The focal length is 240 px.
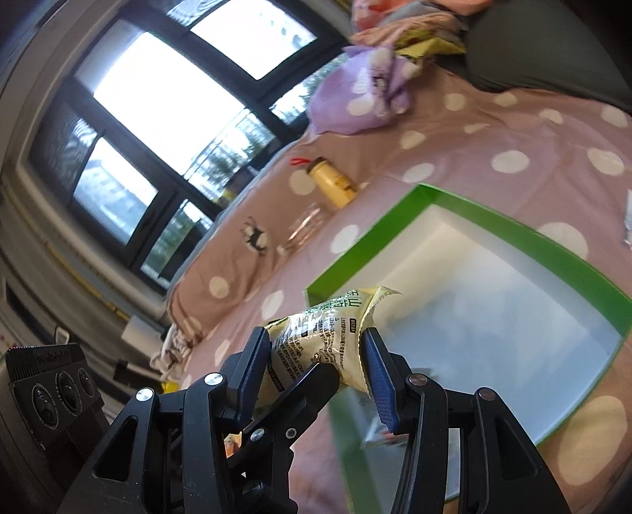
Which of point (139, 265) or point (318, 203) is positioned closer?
point (318, 203)

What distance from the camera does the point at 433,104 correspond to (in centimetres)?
48.7

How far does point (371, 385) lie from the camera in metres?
0.095

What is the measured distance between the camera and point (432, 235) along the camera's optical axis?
0.291 metres

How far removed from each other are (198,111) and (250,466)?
1.481m

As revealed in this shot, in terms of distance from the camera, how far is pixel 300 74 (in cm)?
98.7

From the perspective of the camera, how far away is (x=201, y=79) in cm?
90.9

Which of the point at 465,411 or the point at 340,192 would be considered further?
the point at 340,192

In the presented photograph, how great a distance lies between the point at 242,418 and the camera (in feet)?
0.223

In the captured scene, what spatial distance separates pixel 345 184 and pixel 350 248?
31.8cm

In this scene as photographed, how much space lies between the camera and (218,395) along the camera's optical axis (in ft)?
0.229

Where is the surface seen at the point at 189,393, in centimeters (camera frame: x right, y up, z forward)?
(-4.1, -4.1, 6.6)

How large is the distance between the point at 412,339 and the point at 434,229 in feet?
0.485

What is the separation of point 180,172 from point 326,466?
1435 millimetres

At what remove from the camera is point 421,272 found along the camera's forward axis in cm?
27.5

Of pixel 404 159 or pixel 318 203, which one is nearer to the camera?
pixel 404 159

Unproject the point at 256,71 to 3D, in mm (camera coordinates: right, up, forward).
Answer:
(-301, 1026, 925)

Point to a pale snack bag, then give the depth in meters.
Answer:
[324, 344], 0.109 meters
